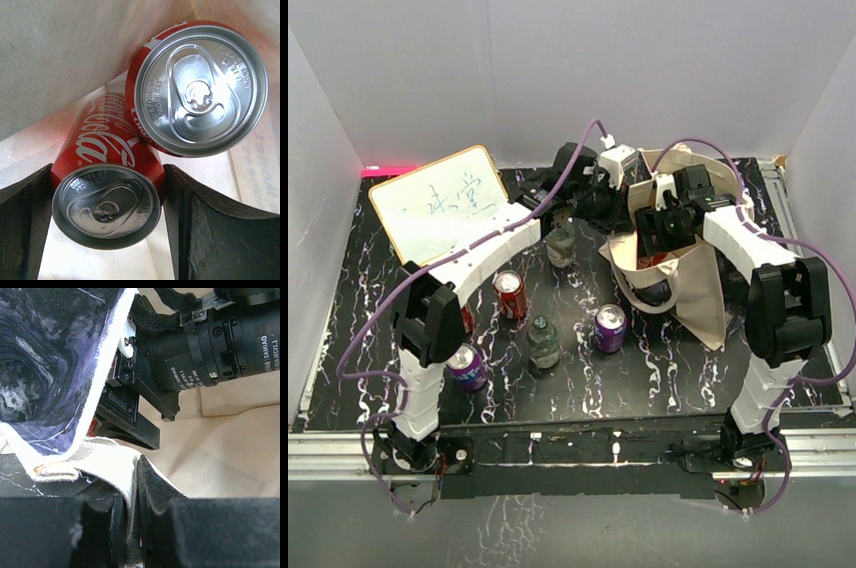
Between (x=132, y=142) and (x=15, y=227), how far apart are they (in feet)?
0.22

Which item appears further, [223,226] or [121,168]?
[121,168]

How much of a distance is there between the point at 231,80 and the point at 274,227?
70 millimetres

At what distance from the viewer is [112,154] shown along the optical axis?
11.0 cm

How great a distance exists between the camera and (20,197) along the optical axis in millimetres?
87

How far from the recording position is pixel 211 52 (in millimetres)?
99

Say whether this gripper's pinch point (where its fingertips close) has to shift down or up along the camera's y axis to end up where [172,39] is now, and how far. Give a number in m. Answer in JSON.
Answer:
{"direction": "up", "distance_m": 0.060}

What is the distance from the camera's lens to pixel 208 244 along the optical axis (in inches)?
3.03

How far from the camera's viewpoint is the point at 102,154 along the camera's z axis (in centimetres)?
10.9

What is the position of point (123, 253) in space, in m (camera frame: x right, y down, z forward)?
(-0.018, 0.120, 0.238)

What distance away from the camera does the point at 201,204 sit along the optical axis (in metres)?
0.08

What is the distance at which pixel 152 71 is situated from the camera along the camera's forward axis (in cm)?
10.2

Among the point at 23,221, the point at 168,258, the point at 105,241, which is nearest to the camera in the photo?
the point at 23,221

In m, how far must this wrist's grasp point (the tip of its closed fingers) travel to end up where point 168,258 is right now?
0.15

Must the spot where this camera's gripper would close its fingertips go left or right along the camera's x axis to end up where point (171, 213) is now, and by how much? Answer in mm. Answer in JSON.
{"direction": "right", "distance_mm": 36}

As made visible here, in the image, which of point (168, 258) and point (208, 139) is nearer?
point (208, 139)

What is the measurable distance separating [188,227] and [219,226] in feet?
0.10

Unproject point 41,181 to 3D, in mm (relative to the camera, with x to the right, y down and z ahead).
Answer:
(-50, 21, 112)

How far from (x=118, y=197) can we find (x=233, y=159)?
138 millimetres

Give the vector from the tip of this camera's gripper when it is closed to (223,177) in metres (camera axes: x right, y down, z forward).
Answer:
(0.095, 0.016, 0.068)

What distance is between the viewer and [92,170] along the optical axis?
0.339 feet

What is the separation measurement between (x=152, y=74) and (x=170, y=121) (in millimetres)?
22

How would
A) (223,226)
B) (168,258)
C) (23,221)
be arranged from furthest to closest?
(168,258)
(23,221)
(223,226)

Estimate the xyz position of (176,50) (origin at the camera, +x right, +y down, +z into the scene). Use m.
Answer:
(0.015, -0.038, 0.099)

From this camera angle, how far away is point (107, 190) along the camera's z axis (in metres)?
0.11

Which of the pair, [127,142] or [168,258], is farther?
[168,258]
